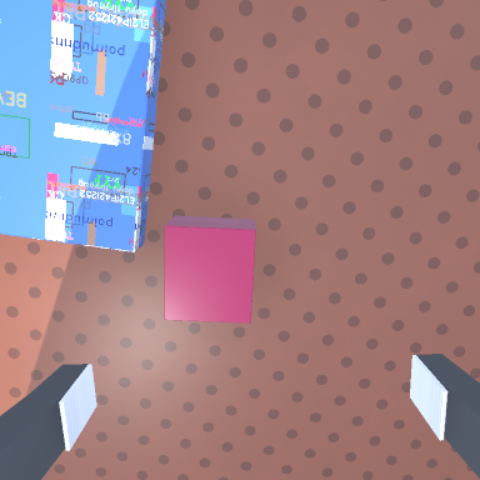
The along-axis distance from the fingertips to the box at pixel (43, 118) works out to 9.5 cm.
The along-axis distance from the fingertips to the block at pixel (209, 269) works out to 8.6 cm.
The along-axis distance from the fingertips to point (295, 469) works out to 12.3 cm.
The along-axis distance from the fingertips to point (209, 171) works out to 11.9 cm.
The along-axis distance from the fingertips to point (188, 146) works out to 11.8 cm.
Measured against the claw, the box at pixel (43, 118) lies left.
